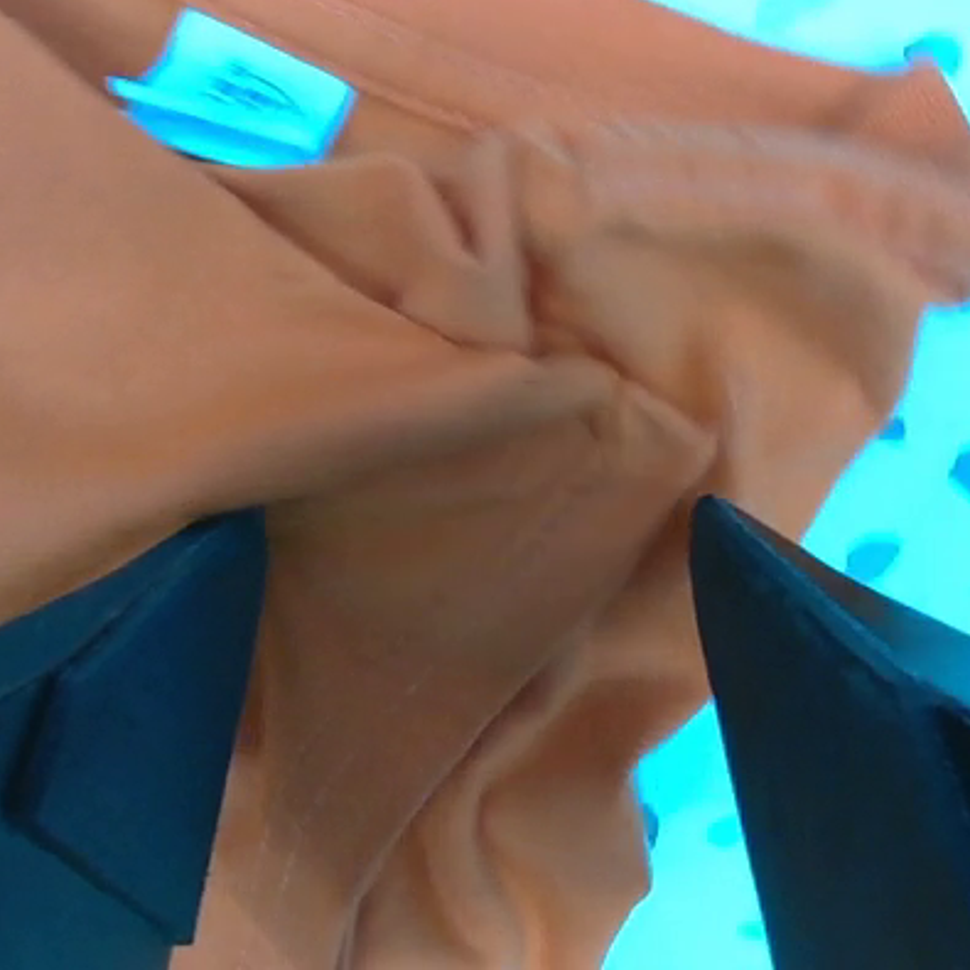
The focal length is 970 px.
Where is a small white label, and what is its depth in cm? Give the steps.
Pixel: (229, 99)
Edge pixels: (156, 65), (327, 146)
Size in the image = sqrt((327 - 156)^2 + (146 - 65)^2) = 189 px
Actual size: about 2.6 cm
Distance from the camera = focal length * actual size / size in the image = 970 * 2.6 / 189 = 13.3 cm
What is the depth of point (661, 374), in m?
0.15
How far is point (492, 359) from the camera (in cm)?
14.0
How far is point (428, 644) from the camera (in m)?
0.15
